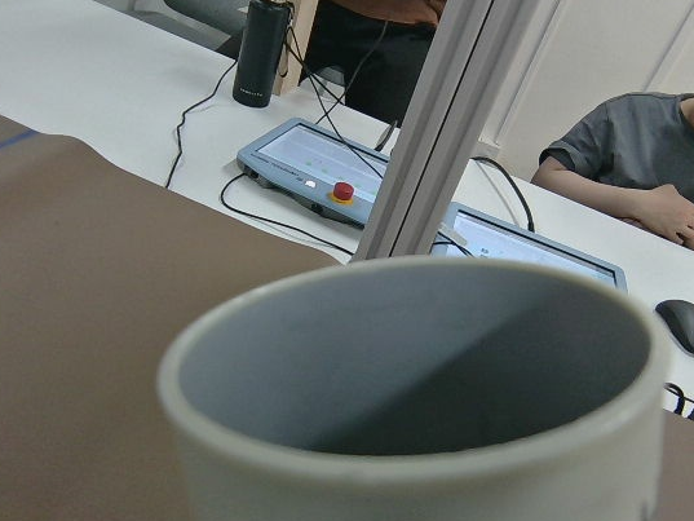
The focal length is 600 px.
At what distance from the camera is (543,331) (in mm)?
127

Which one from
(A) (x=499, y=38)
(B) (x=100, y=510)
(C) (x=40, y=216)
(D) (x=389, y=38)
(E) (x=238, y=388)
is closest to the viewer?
(E) (x=238, y=388)

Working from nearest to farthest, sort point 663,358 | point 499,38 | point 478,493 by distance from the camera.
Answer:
point 478,493
point 663,358
point 499,38

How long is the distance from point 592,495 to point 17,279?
48.4 cm

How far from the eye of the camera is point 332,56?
149.8 cm

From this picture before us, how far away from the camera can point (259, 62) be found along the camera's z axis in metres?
1.07

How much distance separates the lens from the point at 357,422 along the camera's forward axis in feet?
0.47

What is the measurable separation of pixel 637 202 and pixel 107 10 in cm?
118.0

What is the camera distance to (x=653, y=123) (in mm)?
1267

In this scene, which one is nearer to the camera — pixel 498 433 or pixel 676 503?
pixel 498 433

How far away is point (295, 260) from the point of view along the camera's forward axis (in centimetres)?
58.6

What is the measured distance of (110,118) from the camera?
3.039ft

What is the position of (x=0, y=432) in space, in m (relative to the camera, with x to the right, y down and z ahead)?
(-0.208, 0.103, 0.369)

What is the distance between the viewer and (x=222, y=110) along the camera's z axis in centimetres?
105.9

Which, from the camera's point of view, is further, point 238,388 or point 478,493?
point 238,388

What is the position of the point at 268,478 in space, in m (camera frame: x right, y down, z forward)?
(-0.010, 0.028, 0.078)

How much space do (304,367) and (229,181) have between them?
77.0 cm

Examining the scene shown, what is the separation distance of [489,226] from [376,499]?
874mm

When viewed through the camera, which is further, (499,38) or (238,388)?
(499,38)

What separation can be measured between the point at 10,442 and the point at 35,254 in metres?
0.18

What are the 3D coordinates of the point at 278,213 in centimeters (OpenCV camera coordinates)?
(-9.6, -6.5, 84.2)

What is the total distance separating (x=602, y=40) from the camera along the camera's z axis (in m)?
2.12
